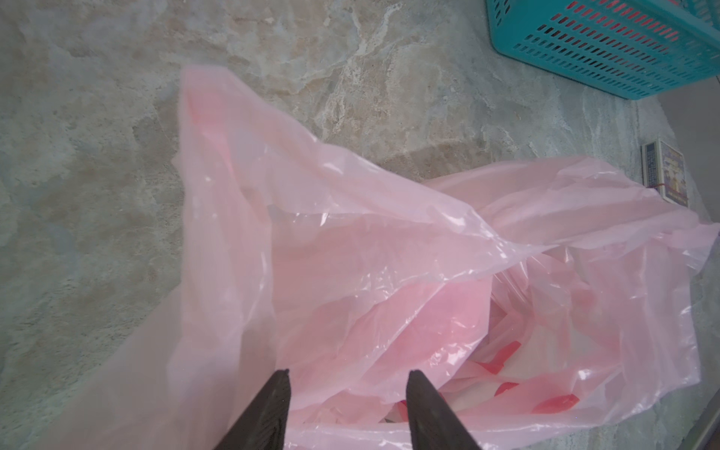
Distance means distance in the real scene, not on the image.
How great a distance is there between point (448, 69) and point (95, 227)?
0.327 metres

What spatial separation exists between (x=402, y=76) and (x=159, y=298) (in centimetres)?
26.7

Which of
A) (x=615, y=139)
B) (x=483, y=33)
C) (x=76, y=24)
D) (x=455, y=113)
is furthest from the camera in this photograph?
(x=615, y=139)

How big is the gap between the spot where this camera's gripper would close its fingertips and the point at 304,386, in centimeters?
5.4

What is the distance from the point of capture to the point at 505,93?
29.1 centimetres

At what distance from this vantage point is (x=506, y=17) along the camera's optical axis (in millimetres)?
268

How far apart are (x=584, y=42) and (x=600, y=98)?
12.7 cm

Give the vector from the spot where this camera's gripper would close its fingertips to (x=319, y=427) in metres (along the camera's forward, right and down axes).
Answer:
(0.034, -0.017, 0.043)

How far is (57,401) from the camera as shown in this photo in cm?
13.6

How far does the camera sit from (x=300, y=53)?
8.55 inches

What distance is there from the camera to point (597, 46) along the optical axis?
0.276 meters

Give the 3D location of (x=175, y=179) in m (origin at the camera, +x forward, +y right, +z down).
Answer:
(0.172, -0.120, -0.035)

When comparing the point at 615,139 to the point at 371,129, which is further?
the point at 615,139

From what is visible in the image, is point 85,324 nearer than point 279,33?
Yes

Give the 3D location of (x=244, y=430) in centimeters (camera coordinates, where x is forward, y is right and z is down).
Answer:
(6.4, -2.7, 4.7)

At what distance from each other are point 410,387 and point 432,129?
0.226 meters

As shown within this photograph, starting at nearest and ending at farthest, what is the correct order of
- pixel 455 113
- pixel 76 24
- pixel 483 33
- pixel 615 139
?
pixel 76 24 → pixel 455 113 → pixel 483 33 → pixel 615 139

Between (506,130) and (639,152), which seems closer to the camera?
(506,130)

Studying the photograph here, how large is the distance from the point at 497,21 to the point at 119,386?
446 mm

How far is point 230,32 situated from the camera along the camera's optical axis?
0.659 ft

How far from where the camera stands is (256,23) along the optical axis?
209 millimetres

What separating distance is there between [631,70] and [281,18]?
416 mm

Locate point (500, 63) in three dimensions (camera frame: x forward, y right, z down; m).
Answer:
(0.297, 0.176, -0.188)

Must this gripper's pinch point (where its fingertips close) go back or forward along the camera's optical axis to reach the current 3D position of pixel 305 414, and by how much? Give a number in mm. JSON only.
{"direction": "forward", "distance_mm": 43}

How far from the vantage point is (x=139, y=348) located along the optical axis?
151 mm

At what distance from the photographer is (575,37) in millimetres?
267

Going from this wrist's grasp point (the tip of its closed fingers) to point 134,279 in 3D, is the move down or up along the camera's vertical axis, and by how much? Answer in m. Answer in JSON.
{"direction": "up", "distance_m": 0.024}
